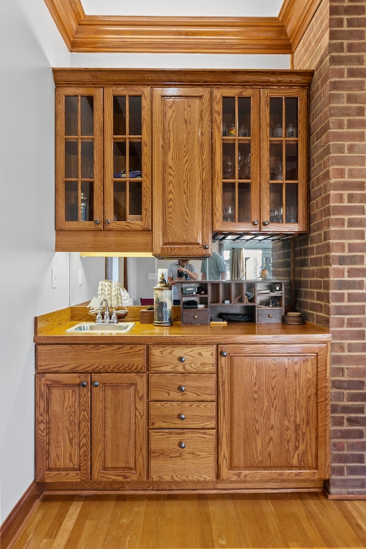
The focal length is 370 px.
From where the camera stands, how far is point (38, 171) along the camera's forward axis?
6.73 feet

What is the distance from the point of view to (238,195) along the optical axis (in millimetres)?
2340

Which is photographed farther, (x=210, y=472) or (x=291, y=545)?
(x=210, y=472)

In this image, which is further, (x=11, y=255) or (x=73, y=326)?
(x=73, y=326)

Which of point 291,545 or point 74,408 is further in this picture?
point 74,408

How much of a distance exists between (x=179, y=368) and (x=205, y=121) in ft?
4.93

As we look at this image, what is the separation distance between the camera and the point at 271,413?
203 cm

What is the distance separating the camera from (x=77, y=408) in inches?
79.0

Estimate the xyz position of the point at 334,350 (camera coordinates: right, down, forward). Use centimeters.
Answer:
(83, 42, 204)

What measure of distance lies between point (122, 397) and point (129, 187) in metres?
1.25

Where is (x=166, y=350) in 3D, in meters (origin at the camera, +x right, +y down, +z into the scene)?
(-0.09, 0.41, 2.02)

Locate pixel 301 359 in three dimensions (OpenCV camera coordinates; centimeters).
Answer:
(65, 47, 204)

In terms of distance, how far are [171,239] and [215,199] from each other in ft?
1.21

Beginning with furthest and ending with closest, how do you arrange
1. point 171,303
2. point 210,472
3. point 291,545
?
point 171,303 > point 210,472 > point 291,545

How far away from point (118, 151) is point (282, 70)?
111cm

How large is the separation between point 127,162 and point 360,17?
1518mm

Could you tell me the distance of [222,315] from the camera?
8.21ft

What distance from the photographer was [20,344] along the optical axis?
184 cm

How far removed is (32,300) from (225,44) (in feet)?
7.20

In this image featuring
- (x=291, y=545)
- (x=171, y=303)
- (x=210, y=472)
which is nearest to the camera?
(x=291, y=545)

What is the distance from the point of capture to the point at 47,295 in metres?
2.18

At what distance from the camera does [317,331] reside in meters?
2.08

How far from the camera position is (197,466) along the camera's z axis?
201 cm
